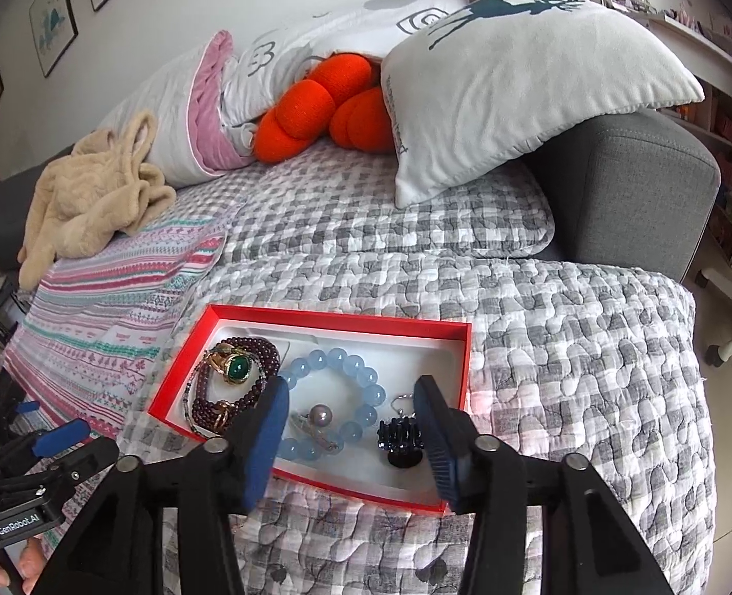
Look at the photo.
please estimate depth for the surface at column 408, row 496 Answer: About 4.2 inches.
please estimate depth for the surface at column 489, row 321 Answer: About 8.7 inches.
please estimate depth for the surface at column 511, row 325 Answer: About 8.5 inches.
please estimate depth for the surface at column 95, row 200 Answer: About 25.2 inches.
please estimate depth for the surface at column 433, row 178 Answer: About 13.4 inches.
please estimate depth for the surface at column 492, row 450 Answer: About 2.8 inches.
